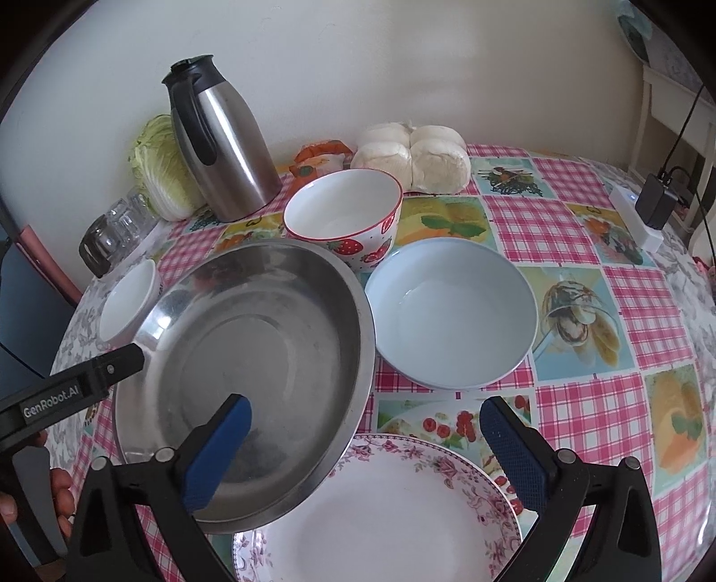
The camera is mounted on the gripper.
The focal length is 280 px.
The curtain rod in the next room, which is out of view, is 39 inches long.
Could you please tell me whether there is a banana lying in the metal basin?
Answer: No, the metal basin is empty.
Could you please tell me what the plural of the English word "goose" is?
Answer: Geese
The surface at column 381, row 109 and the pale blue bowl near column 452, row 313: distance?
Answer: Somewhere around 425 mm.
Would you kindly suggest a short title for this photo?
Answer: Gripper Over a Colourful Kitchen Table
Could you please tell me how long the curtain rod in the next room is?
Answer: 39 inches
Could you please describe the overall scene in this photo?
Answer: A table with a patchwork-patterned cloth holds a large metal basin, several bowls and a decorated plate. A steel jug, a cabbage and some white buns or rolls in clear wrapping stand near the wall, and the gripper's jaws reach in from the bottom.
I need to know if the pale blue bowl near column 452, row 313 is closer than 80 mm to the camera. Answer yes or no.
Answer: no
